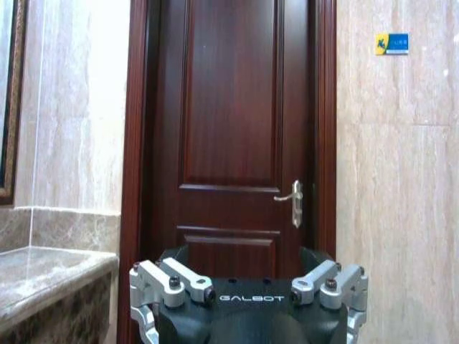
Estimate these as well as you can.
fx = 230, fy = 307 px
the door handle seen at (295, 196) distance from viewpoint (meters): 0.969
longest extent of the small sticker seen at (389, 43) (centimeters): 12.3
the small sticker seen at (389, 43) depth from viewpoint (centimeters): 91.7
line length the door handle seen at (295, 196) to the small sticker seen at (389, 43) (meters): 0.584
